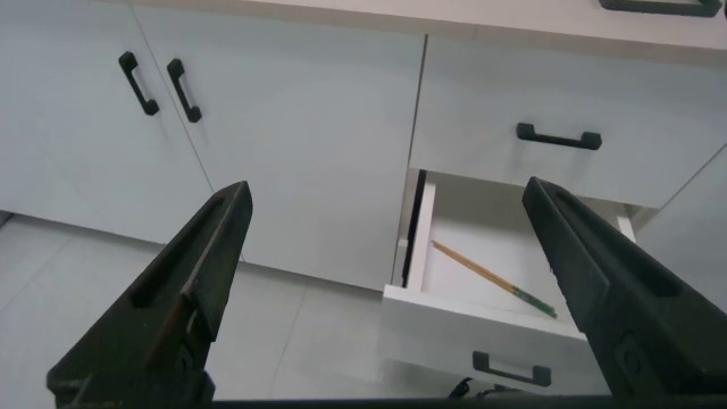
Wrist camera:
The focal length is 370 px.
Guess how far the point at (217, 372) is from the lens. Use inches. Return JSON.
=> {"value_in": 35.9}
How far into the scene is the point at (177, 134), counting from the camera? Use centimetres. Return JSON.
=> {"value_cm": 64.5}
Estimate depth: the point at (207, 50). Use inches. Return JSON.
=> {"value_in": 19.8}
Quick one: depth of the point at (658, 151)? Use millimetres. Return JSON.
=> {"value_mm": 468}
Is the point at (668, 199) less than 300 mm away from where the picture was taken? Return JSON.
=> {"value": false}
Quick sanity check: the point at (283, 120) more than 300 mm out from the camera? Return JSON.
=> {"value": true}
